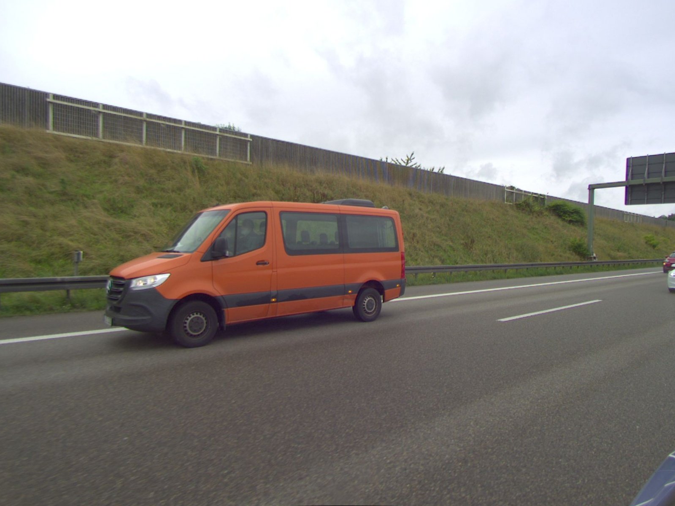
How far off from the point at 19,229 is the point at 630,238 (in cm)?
6518

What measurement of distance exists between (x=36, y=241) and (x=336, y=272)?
1141 cm

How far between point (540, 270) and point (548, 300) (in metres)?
14.5

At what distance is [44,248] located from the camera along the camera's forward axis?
13720 millimetres

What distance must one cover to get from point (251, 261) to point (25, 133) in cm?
1751

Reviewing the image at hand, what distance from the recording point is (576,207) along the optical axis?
51023 millimetres

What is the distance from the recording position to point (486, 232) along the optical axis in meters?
33.6

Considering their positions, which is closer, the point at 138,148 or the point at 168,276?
the point at 168,276

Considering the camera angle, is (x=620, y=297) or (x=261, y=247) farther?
(x=620, y=297)

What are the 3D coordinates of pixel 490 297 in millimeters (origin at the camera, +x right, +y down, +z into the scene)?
(4727, 1314, 12792)

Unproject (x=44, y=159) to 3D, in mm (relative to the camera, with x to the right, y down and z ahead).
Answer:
(-12079, -3711, 17515)

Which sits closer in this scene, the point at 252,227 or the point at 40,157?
the point at 252,227

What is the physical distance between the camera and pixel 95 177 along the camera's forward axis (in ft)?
59.7

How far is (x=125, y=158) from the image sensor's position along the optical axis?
799 inches

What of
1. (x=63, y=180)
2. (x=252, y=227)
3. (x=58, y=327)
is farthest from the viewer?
(x=63, y=180)

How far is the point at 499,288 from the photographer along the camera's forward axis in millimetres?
15893

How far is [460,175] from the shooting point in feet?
136

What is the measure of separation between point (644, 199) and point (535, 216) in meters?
10.2

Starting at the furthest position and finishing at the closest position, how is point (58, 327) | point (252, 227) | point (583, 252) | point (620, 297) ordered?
point (583, 252)
point (620, 297)
point (58, 327)
point (252, 227)

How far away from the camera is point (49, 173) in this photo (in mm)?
17183

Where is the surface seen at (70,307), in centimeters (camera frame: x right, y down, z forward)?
(-633, 124, 1011)

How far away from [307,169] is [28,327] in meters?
23.2

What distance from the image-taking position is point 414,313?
9.64 m
